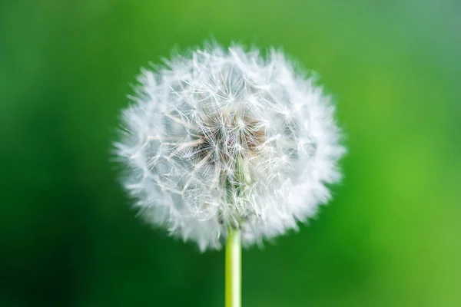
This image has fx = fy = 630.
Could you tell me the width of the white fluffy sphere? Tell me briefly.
The white fluffy sphere is roughly 4.5 cm across.
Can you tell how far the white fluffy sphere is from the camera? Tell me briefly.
The distance between the lens and the white fluffy sphere is 12.2 cm.
